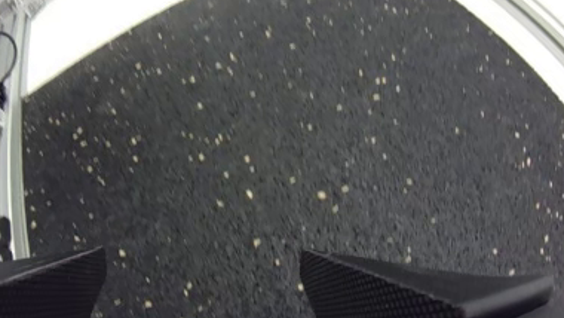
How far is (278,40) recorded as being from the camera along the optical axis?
0.360 meters

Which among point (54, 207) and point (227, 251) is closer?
point (227, 251)

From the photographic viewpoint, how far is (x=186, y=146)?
12.11 inches

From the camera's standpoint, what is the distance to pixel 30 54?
47.0 cm

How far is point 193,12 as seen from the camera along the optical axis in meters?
0.410

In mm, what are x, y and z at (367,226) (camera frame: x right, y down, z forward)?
(68, 51, 253)

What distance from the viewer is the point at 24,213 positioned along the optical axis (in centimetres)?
29.4

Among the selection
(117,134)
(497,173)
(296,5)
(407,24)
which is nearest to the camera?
(497,173)

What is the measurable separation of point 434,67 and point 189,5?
0.323m

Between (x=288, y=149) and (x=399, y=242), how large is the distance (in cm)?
12.2

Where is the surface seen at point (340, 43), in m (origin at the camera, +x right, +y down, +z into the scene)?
(0.067, -0.122, 0.346)

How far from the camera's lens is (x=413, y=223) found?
0.249 m

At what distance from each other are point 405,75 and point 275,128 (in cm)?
14.4

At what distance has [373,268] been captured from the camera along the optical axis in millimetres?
78

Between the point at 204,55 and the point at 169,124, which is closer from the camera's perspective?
the point at 169,124

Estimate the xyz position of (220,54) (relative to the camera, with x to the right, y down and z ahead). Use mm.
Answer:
(-66, -118, 362)

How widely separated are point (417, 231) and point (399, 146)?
7.4 centimetres

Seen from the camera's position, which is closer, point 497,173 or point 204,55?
point 497,173

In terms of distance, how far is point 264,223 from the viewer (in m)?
0.264

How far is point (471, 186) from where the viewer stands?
0.841 feet

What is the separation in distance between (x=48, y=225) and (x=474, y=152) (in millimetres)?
422

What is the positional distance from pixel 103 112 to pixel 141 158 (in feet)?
0.312

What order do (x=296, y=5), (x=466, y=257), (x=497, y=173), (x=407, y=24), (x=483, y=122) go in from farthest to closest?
1. (x=296, y=5)
2. (x=407, y=24)
3. (x=483, y=122)
4. (x=497, y=173)
5. (x=466, y=257)
